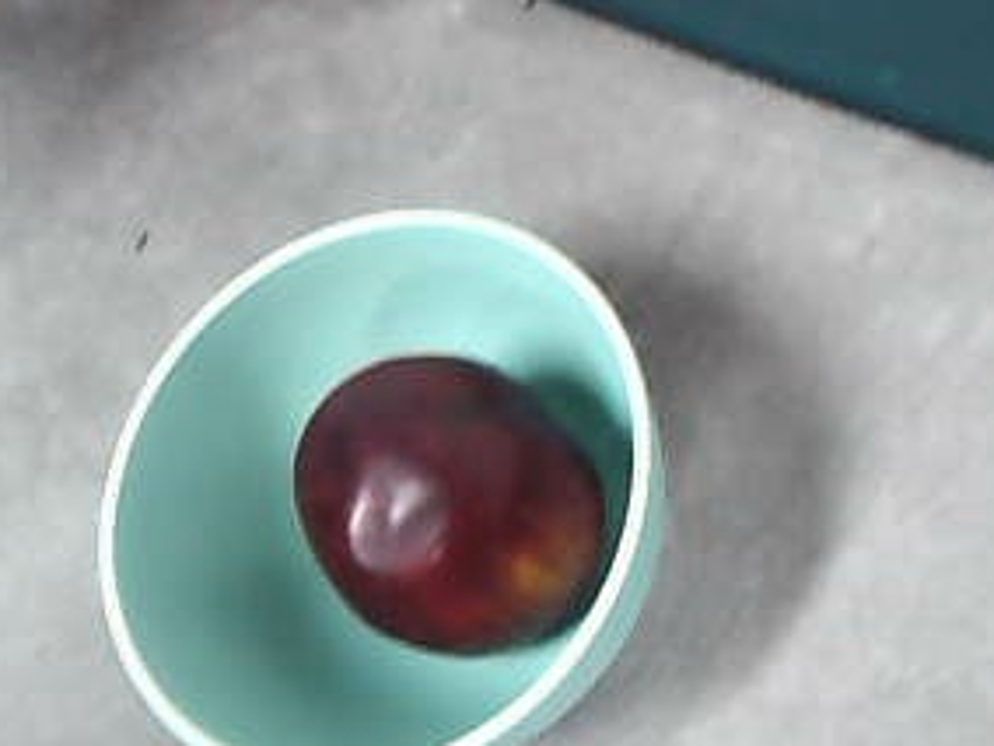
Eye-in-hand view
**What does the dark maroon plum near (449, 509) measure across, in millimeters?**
61

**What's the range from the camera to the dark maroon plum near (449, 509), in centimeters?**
30.2

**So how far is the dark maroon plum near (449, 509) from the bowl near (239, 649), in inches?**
2.4

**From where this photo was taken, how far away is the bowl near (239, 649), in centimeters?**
32.7

